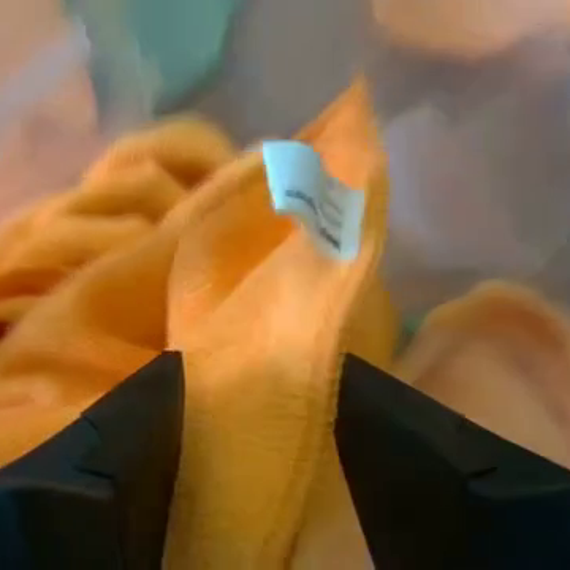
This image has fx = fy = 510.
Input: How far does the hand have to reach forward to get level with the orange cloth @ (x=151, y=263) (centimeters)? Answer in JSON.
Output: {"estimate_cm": 6.4}
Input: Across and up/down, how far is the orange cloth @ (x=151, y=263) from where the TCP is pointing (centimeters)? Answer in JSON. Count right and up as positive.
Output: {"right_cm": -3.1, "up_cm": 0.6}
